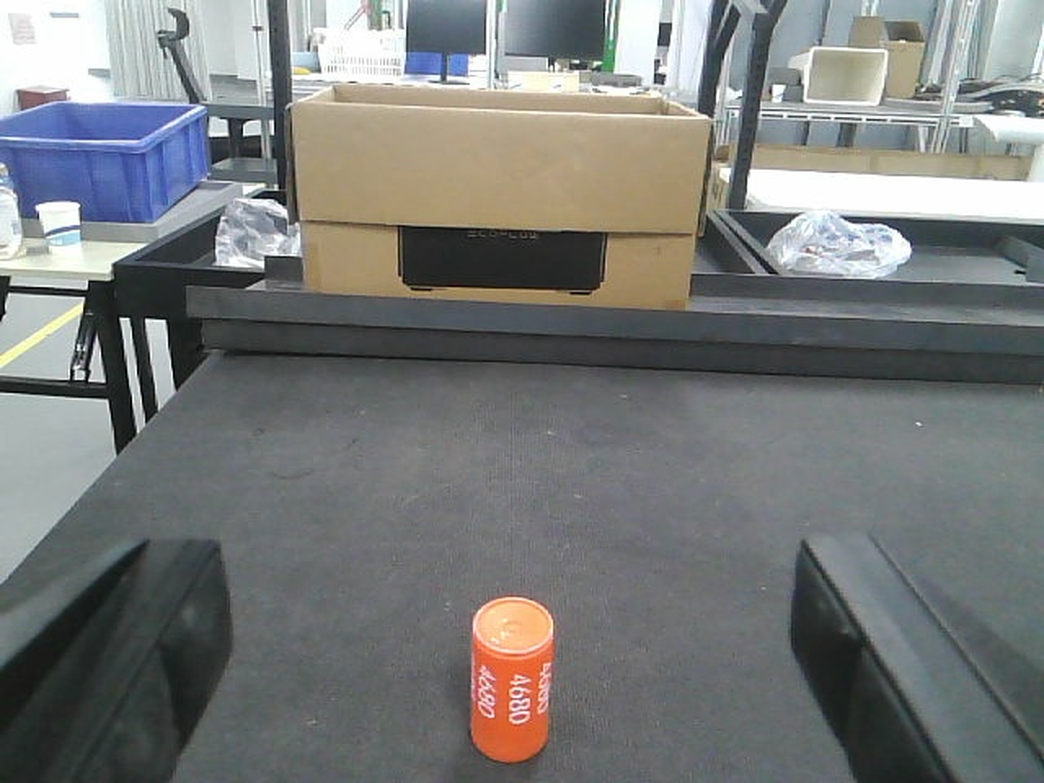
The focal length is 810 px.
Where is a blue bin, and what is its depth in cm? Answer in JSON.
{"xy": [121, 159], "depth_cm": 144.8}
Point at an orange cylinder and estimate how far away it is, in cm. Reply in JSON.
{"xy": [513, 628], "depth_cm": 44.8}
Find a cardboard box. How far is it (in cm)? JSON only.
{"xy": [441, 194], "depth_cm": 90.3}
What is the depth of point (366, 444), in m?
0.781
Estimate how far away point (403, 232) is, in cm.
92.3
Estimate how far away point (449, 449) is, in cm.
77.9
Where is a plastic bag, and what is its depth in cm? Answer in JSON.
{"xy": [818, 243], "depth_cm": 167.4}
